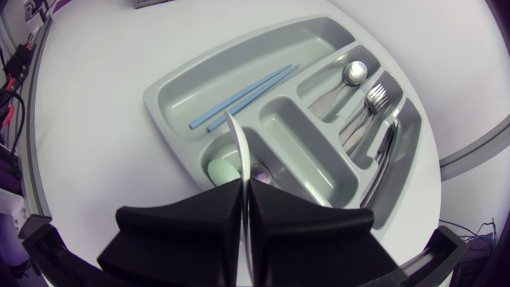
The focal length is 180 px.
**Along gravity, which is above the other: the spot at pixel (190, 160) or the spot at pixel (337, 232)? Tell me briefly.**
It's the spot at pixel (337, 232).

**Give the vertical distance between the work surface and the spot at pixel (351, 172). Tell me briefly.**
It's 0.046 meters up.

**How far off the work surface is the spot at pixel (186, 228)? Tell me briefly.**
It's 0.135 meters up.

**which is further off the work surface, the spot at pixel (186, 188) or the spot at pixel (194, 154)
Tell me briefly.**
It's the spot at pixel (194, 154).

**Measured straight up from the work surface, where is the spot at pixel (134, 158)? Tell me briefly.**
Its height is 0.000 meters.

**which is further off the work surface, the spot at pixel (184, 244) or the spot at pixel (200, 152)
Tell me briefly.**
The spot at pixel (184, 244) is higher.

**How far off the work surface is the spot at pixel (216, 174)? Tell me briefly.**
It's 0.024 meters up.

